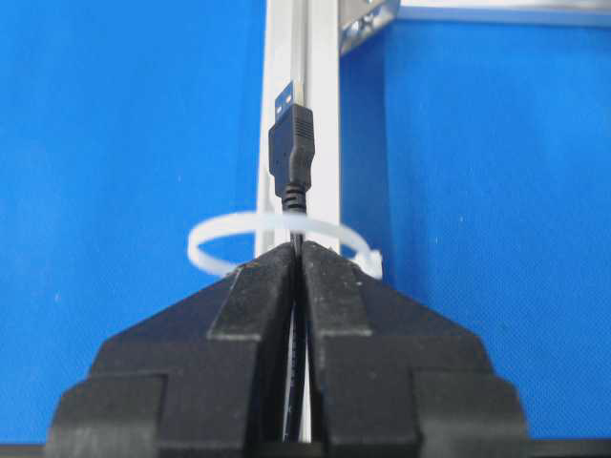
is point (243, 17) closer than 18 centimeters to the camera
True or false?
false

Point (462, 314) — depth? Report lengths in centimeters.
22.9 centimeters

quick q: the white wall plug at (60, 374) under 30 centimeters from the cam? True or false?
There isn't a white wall plug in this view.

